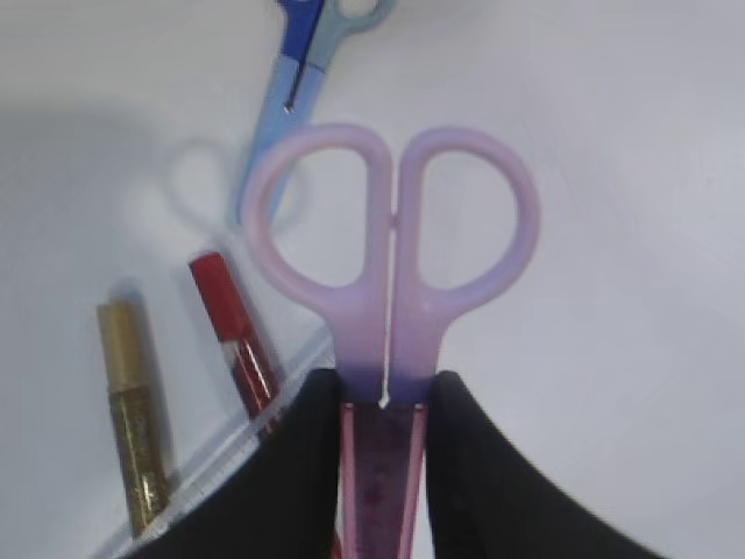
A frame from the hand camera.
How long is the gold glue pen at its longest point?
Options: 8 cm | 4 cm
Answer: 8 cm
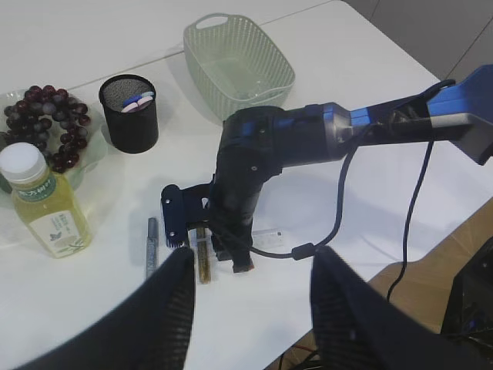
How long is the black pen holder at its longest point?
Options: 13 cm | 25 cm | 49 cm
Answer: 13 cm
